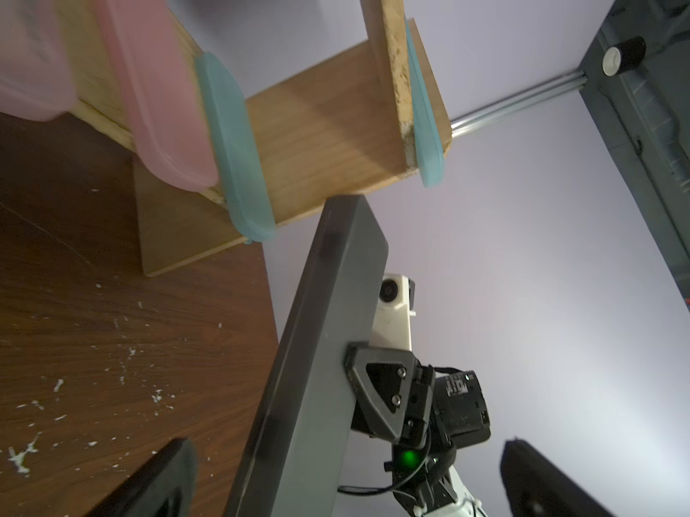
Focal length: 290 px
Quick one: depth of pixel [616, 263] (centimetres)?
The camera is 64.5 centimetres from pixel [616, 263].
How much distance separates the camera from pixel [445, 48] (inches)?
24.3 inches from the camera.
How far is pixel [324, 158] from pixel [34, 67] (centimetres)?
roughly 28.1 centimetres
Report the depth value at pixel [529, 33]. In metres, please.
Somewhere near 0.626 metres.
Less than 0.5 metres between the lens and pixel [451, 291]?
no
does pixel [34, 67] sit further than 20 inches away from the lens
no
